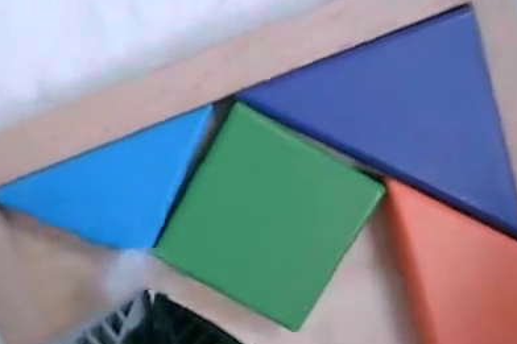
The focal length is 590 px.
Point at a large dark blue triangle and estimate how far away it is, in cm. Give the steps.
Location: (404, 107)
Edge pixels: (377, 171), (456, 8)
Span in pixels = sqrt((456 - 377)**2 + (171 - 8)**2) = 181 px
Real span ~ 3.3 cm
Distance from the camera = focal length * real span / span in pixels = 590 * 3.3 / 181 = 10.8 cm
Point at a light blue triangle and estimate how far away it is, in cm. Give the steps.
Location: (110, 183)
Edge pixels: (100, 147), (139, 248)
Span in pixels = sqrt((139 - 100)**2 + (248 - 147)**2) = 108 px
Real span ~ 2.1 cm
Distance from the camera = focal length * real span / span in pixels = 590 * 2.1 / 108 = 11.5 cm
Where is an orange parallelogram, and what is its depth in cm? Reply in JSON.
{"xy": [483, 311], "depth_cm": 12.1}
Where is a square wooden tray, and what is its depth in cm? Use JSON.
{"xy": [212, 74], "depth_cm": 11.2}
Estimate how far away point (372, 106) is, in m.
0.114
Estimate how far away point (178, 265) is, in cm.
11.8
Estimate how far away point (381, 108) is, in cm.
11.4
